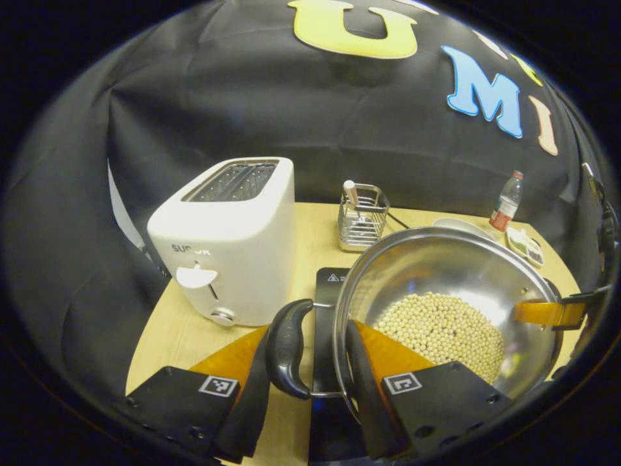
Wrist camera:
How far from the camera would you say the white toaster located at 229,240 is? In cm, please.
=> 14.9 cm
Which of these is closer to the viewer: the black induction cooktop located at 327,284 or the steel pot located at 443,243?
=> the steel pot
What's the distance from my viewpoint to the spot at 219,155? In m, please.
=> 0.455 m
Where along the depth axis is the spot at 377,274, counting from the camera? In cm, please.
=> 19.6 cm
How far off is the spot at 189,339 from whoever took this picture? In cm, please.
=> 20.8 cm
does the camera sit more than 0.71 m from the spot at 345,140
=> no
